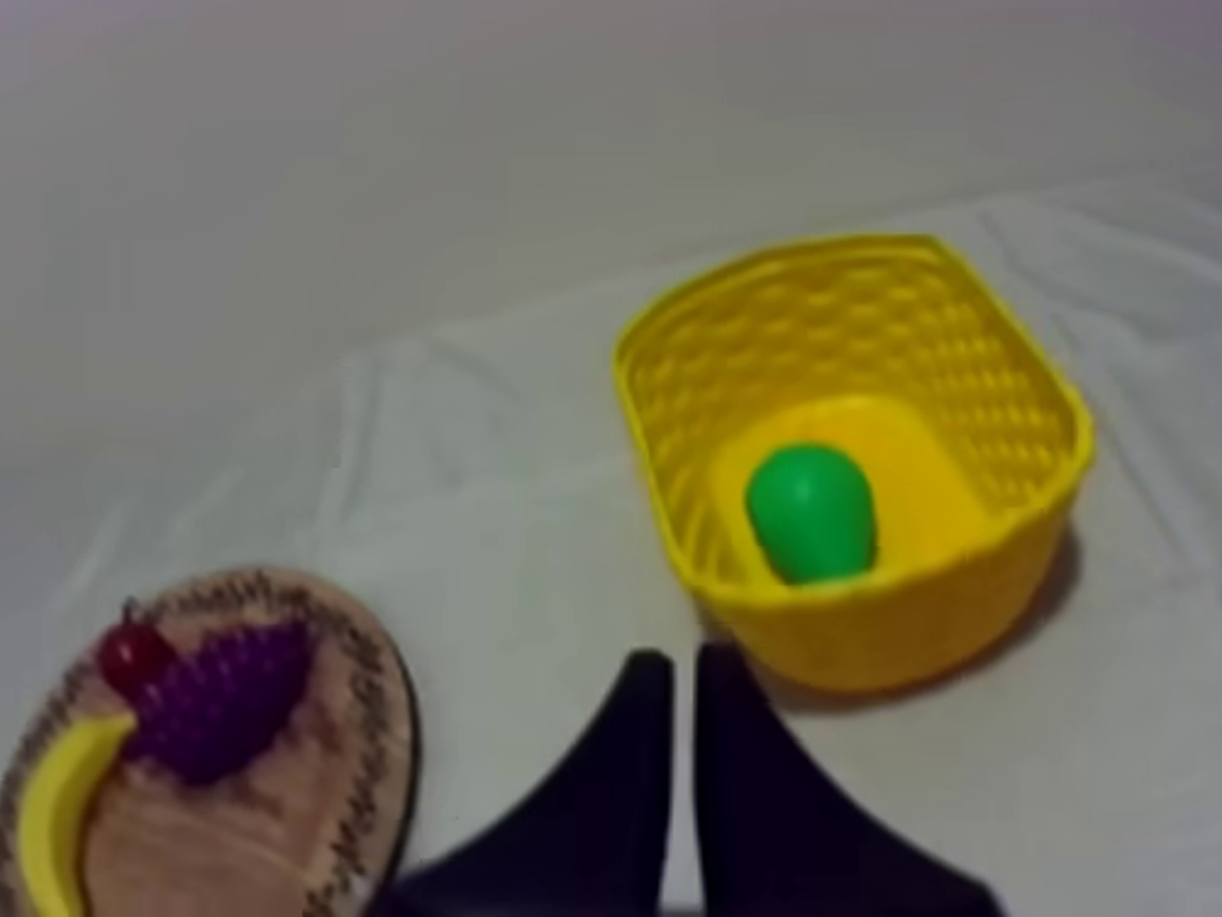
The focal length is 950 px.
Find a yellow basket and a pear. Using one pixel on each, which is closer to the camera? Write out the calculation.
Yellow basket: pixel (896, 623), depth ≈ 34.7 cm
Pear: pixel (815, 513), depth ≈ 41.4 cm
Compare the depths: 34.7 < 41.4
Closer: yellow basket
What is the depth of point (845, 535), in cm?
41.5
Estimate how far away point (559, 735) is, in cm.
42.1
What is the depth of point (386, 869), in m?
0.372
